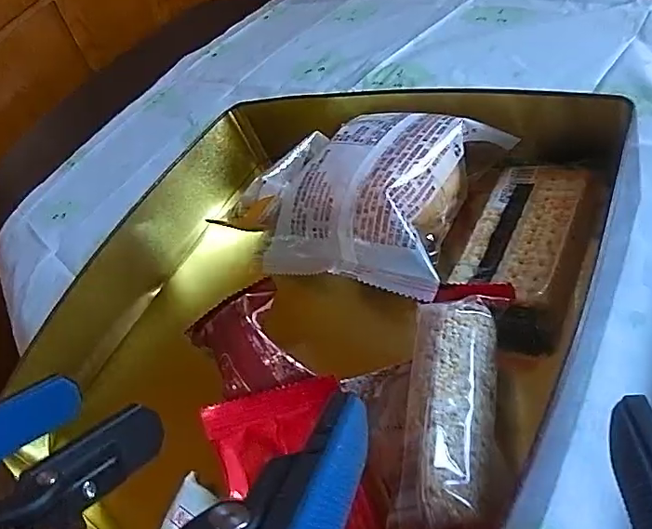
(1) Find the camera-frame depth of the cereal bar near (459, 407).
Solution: 7.2 inches.
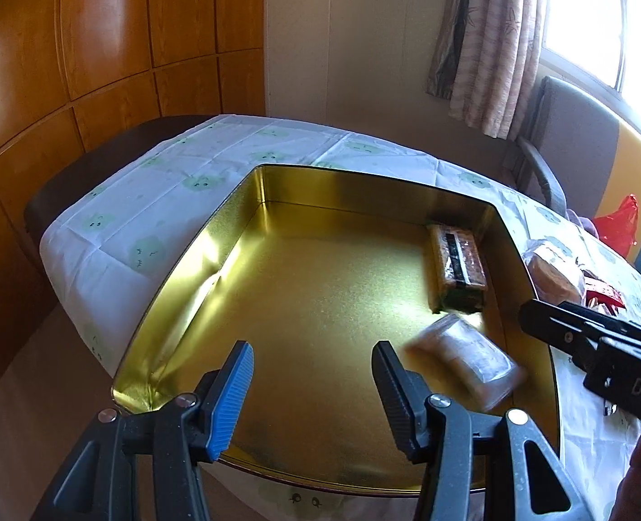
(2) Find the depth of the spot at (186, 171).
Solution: 15.8 inches.
